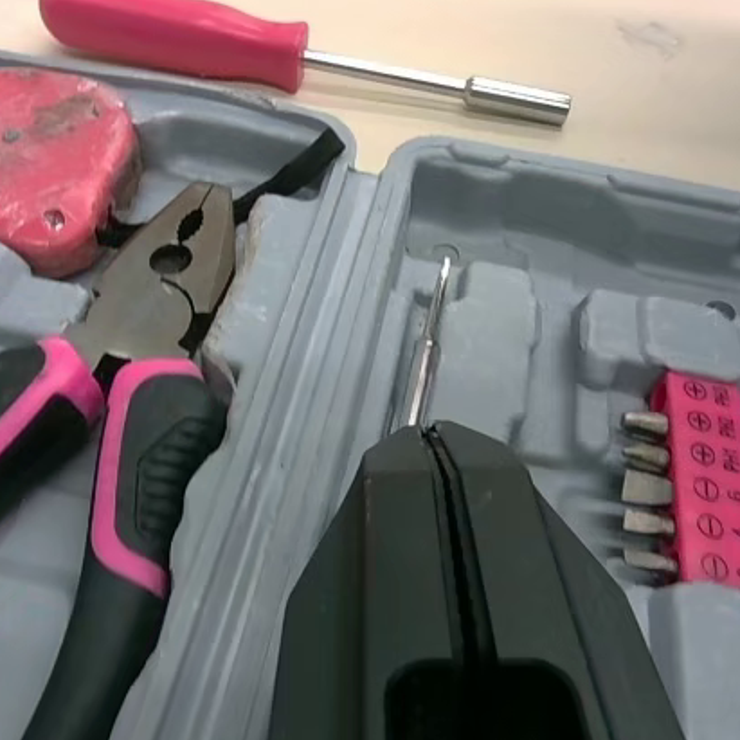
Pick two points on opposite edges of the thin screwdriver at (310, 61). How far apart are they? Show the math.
Physical span ≈ 17.3 cm
Opposite edges: (40, 4), (566, 116)
Span in pixels = √((566 - 40)² + (116 - 4)²) = 538 px
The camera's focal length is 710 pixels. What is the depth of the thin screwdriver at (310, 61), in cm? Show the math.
Distance from the camera = focal length · physical span / span in pixels = 710 · 17.3 / 538 = 22.8 cm
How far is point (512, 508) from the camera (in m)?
0.072
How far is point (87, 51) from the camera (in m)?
0.231
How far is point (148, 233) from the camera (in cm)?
16.2
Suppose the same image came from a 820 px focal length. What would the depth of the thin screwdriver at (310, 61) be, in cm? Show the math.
Distance from the camera = focal length · physical span / span in pixels = 820 · 17.3 / 538 = 26.4 cm
